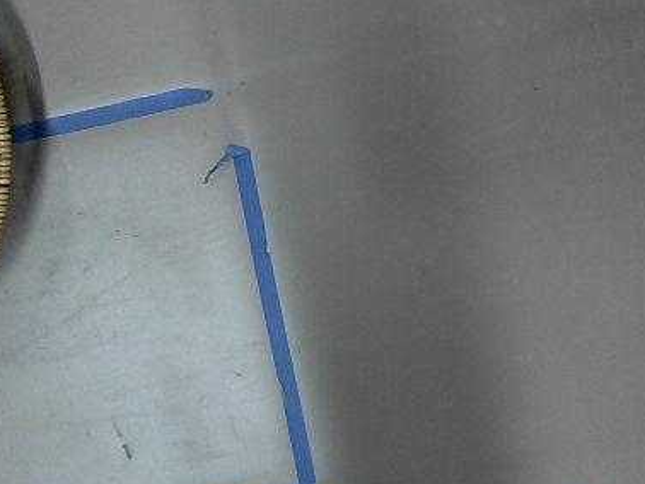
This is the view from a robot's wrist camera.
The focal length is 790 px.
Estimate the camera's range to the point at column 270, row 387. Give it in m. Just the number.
0.446
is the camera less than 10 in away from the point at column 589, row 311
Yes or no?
No
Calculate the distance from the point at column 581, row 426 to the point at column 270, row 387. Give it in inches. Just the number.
6.9
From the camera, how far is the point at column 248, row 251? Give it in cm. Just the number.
43.5
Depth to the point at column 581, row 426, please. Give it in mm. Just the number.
455
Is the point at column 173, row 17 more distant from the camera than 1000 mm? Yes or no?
No
